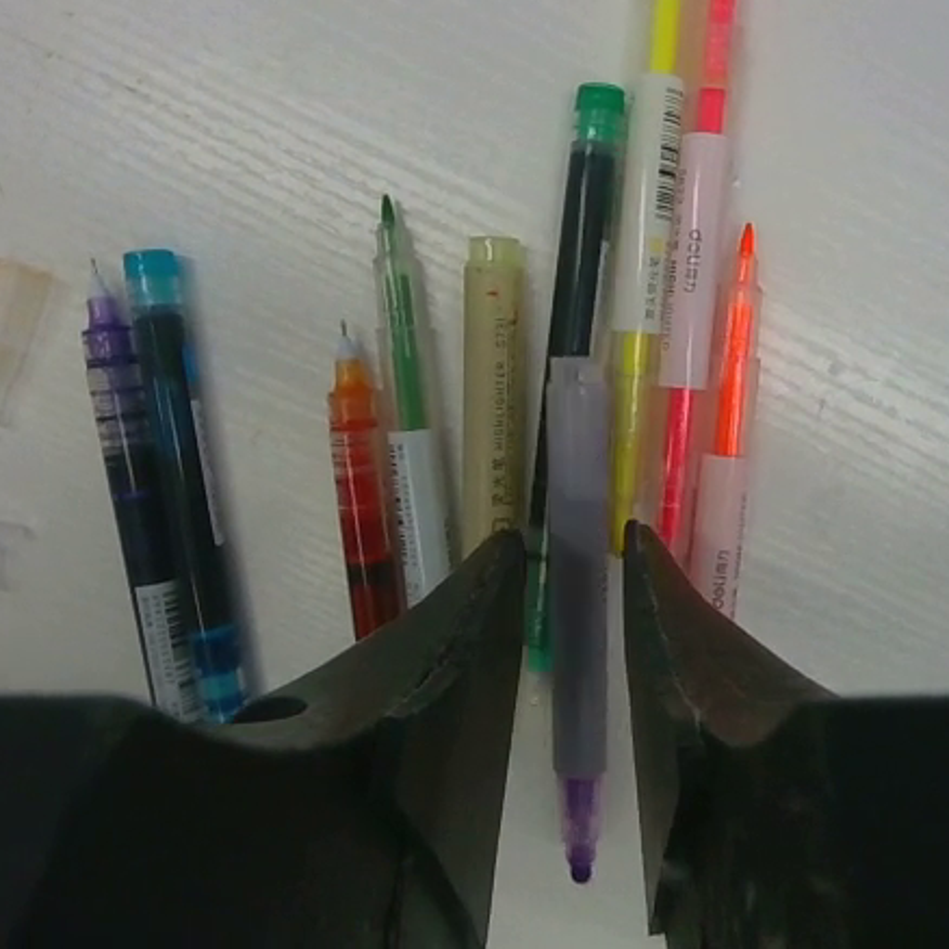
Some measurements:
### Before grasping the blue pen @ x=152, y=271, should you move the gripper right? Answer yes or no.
no

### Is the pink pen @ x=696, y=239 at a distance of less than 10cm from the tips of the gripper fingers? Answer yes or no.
yes

